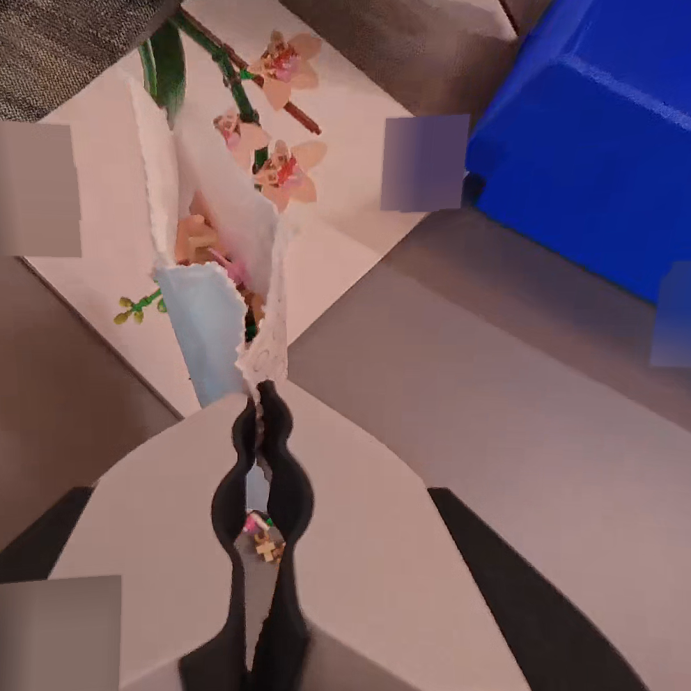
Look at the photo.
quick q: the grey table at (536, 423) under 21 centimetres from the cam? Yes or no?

No

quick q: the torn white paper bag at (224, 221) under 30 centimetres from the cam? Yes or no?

Yes

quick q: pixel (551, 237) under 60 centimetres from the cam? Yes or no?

Yes

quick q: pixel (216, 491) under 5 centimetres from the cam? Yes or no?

No

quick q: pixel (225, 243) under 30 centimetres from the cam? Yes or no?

Yes

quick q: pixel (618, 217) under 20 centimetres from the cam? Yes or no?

No

